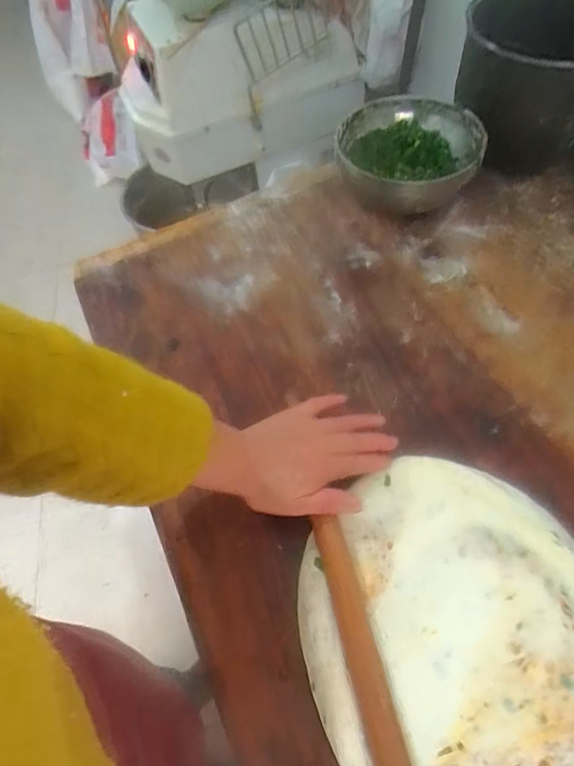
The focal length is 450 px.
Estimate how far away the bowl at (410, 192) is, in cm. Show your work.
Endpoints: (334, 154), (485, 154)
True span ≈ 21.8 cm
Span in the image = 485 - 334 = 151 px
Depth = focal length × true span / span in the image = 450 × 21.8 / 151 = 65.0 cm
